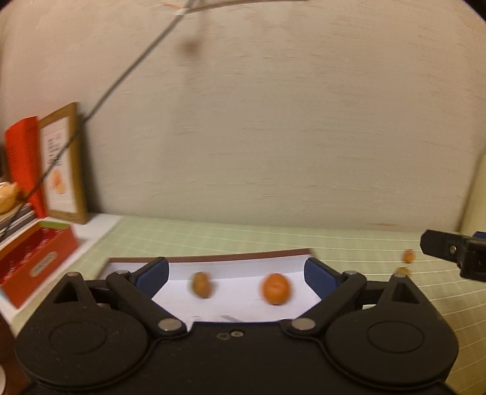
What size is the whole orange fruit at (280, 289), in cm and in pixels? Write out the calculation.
Real size ≈ 3.9 cm
Endpoints: (261, 289), (291, 289)
Apparent size = 291 − 261 = 30 px
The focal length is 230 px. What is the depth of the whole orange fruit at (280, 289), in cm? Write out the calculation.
Distance = focal length × real size / apparent size = 230 × 3.9 / 30 = 29.9 cm
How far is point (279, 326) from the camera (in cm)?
6.1
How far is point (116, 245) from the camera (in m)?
0.428
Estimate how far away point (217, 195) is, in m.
0.502
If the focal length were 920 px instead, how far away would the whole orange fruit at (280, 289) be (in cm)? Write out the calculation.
Distance = focal length × real size / apparent size = 920 × 3.9 / 30 = 119.6 cm
